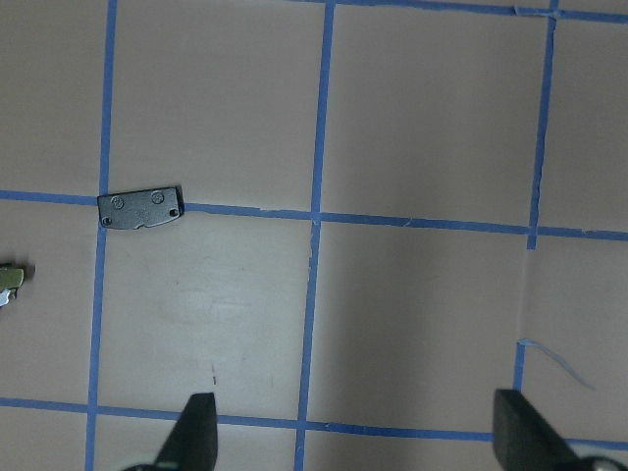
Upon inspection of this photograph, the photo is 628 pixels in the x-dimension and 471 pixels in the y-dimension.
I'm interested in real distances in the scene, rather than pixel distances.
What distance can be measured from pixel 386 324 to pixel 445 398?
0.360 ft

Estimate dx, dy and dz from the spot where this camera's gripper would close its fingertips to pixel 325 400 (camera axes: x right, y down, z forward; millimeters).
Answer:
(-3, 129, 359)

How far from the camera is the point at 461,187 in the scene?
1.664 ft

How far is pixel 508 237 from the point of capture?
1.670ft

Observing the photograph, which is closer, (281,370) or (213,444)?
(213,444)

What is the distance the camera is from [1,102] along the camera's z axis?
0.508 meters

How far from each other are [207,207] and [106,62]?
0.643ft

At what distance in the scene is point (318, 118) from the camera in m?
0.505

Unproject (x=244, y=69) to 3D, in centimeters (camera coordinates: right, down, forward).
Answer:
(-7.9, -18.6, 50.4)

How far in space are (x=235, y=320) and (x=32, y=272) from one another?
9.34 inches

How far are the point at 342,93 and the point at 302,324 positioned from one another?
0.262 meters

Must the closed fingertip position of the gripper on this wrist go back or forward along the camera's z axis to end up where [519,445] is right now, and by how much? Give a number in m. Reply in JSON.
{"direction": "back", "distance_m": 0.034}

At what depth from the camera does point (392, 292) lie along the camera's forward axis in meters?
0.513

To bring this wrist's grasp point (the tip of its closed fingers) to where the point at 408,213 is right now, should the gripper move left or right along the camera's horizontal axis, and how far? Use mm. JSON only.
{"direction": "right", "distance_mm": 91}

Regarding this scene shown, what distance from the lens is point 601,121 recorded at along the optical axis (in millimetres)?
502

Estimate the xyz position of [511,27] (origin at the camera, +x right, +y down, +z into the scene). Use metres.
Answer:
(0.214, -0.230, 0.499)

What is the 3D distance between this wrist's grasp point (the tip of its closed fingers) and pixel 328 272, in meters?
0.353

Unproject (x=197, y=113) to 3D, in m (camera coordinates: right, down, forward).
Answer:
(-0.132, -0.138, 0.507)

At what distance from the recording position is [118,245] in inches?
20.23

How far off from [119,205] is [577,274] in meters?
0.516

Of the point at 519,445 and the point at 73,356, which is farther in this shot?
the point at 73,356

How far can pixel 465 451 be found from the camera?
0.520 meters

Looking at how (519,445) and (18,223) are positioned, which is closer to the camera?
(519,445)

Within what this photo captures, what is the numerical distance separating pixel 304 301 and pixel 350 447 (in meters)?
0.177

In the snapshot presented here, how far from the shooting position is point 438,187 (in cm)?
50.8
